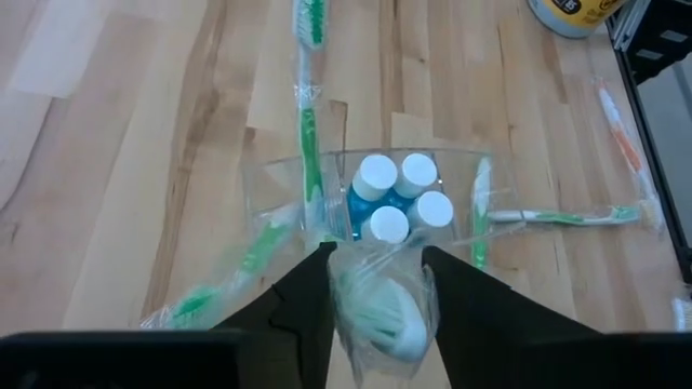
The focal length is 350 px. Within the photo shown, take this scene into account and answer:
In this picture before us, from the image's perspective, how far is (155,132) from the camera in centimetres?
27.7

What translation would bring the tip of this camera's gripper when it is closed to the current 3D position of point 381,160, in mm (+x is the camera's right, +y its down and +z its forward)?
(9, -41, 98)

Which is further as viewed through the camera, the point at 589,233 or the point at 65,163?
the point at 589,233

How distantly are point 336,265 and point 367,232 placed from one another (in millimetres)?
105

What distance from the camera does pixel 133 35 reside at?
0.994ft

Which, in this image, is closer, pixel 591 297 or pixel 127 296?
pixel 127 296

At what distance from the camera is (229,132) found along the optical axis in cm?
29.3

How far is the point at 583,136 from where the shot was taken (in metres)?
0.395

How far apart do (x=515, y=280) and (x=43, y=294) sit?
0.354 meters

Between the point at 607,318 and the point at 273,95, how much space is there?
1.203 feet

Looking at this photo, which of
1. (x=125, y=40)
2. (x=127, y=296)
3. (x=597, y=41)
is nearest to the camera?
(x=127, y=296)

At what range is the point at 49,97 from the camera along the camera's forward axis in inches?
10.49

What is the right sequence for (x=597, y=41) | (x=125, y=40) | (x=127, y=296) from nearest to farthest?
(x=127, y=296)
(x=125, y=40)
(x=597, y=41)

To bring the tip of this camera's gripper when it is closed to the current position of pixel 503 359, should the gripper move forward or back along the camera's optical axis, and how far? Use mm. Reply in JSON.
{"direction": "back", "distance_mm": 48}

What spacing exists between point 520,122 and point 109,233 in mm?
395

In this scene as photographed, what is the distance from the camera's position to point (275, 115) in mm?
309

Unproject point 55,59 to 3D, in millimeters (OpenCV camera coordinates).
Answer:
(-236, -111, 278)

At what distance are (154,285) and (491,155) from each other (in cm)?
31.8

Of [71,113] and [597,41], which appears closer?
[71,113]

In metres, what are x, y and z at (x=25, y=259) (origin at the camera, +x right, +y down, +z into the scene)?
(-0.212, 0.041, 0.227)

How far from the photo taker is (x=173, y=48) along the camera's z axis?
30.8 centimetres

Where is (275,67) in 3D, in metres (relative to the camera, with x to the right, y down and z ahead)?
(-0.069, -0.122, 0.327)

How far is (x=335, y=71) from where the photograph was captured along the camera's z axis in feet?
1.124

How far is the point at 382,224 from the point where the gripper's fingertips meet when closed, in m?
0.087

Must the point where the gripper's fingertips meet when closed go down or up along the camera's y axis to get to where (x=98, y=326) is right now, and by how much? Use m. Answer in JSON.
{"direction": "down", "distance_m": 0.064}

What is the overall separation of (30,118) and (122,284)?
14.7cm

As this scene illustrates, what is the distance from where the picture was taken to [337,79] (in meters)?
0.340
